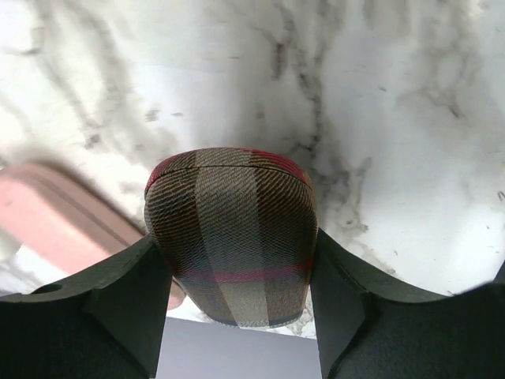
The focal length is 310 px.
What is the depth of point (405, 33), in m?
0.10
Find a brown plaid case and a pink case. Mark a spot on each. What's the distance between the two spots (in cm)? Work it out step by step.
Brown plaid case: pixel (230, 212), depth ≈ 9.2 cm
Pink case: pixel (50, 213), depth ≈ 18.2 cm
Gap in the image plane ≈ 11.5 cm
Depth gap = 18.2 − 9.2 = 9.0 cm
Distance = √(gap in the image plane² + depth gap²) = √(11.5² + 9.0²) = 14.6 cm
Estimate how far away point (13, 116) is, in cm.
17.2
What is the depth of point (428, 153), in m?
0.13
